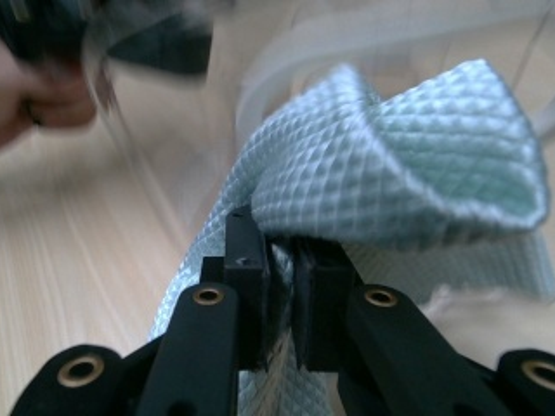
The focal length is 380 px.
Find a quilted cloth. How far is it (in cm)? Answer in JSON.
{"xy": [403, 177], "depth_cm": 6.7}
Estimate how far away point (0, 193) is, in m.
0.30
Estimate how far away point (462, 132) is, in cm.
7.0
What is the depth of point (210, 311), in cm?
6.4
